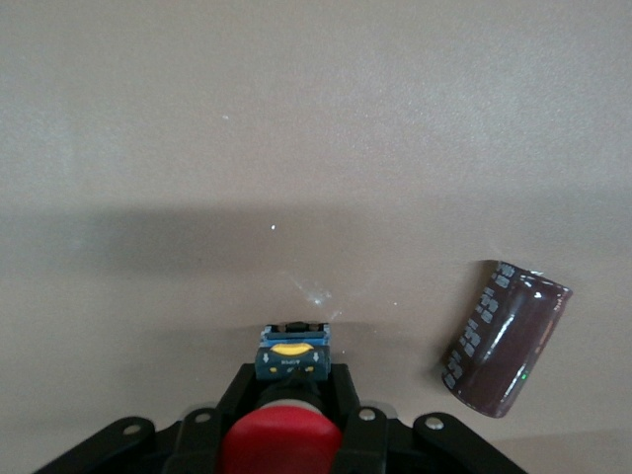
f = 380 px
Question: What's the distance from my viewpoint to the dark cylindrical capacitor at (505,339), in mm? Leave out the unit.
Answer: 154

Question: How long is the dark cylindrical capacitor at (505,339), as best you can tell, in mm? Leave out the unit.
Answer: 61

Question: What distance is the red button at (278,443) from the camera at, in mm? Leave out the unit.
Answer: 105

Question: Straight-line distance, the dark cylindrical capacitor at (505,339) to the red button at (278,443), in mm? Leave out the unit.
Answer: 101

